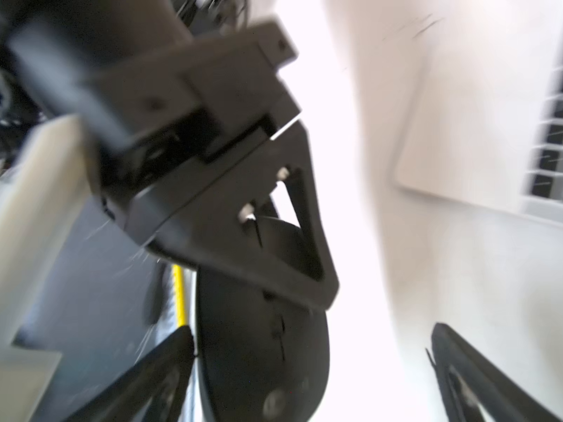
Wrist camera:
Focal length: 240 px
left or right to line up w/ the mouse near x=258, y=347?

Left.

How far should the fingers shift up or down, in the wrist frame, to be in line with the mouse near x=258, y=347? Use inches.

Down 0.2 inches.

